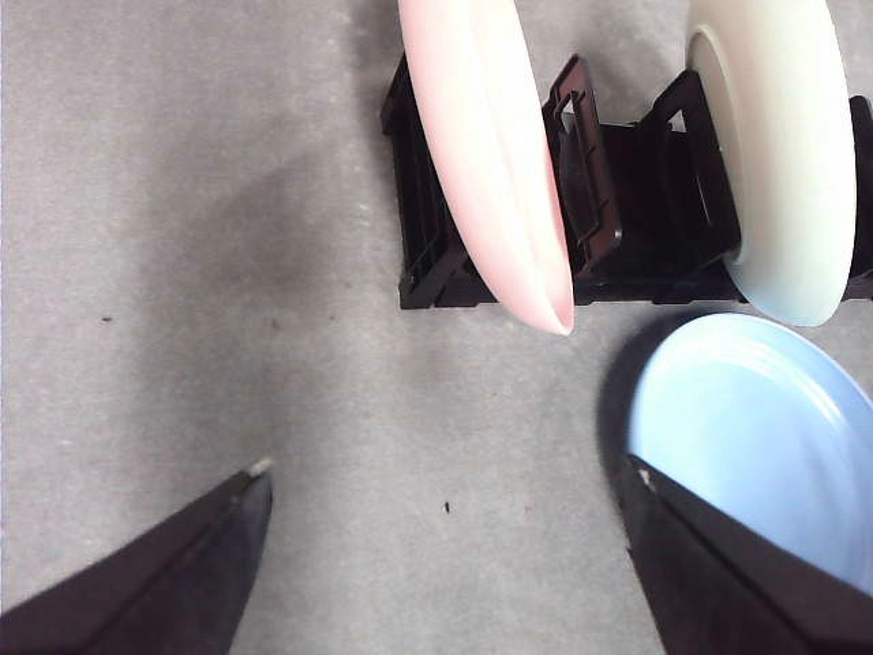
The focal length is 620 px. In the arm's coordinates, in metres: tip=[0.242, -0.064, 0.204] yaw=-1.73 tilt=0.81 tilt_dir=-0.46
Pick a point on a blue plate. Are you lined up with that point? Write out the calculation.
Blue plate: pixel (750, 425)
Spot straight below the gripper: (332, 543)
Offset right in the picture ≈ 0.245 m
Offset up in the picture ≈ 0.072 m
Picture right, in the arm's axes = (cos(yaw), sin(yaw)) = (cos(-1.73), sin(-1.73)) = (-0.159, -0.987)
Picture up, in the arm's axes = (-sin(yaw), cos(yaw)) = (0.987, -0.159)
Move = offset right × picture right + offset up × picture up = 0.245 × (-0.159, -0.987) + 0.072 × (0.987, -0.159) = (0.032, -0.253) m
Goal = tip + move = (0.242, -0.064) + (0.032, -0.253) = (0.274, -0.317) m
Distance to move = √(0.032² + (-0.253)²) = 0.255 m
Lined up (within 0.02 m)? 0.255 ≥ 0.02, so no
